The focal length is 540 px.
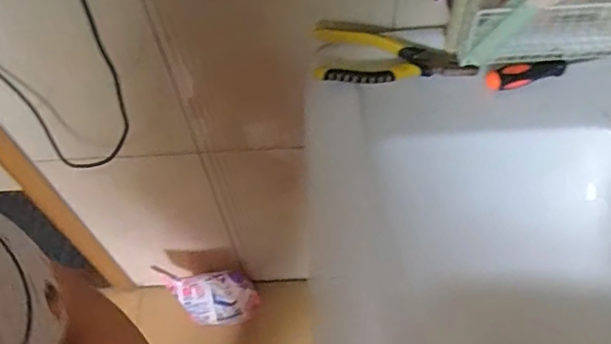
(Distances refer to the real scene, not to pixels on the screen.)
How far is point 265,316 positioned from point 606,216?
896 millimetres

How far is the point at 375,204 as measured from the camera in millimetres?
688

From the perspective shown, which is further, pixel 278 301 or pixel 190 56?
pixel 278 301

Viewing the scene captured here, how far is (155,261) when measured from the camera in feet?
4.023

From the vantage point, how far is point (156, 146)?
88.5cm

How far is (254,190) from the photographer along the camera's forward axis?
1025 mm

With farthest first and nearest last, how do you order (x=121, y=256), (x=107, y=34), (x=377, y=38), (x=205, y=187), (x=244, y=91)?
1. (x=121, y=256)
2. (x=205, y=187)
3. (x=244, y=91)
4. (x=107, y=34)
5. (x=377, y=38)

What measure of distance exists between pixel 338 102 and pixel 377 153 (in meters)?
0.078

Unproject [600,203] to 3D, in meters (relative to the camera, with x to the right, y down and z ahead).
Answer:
(0.323, 0.035, 0.588)

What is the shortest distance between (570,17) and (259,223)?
2.491ft

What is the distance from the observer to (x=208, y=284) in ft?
3.891

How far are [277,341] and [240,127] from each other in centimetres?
64.3

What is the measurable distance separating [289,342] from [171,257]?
1.142 feet

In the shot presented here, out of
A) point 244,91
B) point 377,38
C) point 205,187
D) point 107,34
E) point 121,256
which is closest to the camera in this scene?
point 377,38

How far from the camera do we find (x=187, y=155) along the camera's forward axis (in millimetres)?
906

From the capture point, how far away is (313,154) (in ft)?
2.229

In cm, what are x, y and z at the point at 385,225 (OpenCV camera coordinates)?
(10.4, 6.9, 69.4)

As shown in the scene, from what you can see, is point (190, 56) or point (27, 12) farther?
point (190, 56)

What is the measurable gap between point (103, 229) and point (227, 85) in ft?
1.628

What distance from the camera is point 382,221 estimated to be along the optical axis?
0.693m

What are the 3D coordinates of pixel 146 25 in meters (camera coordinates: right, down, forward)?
(-0.213, -0.197, 0.718)

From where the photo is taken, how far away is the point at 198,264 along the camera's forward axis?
1.256 metres

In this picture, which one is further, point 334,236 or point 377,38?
point 334,236
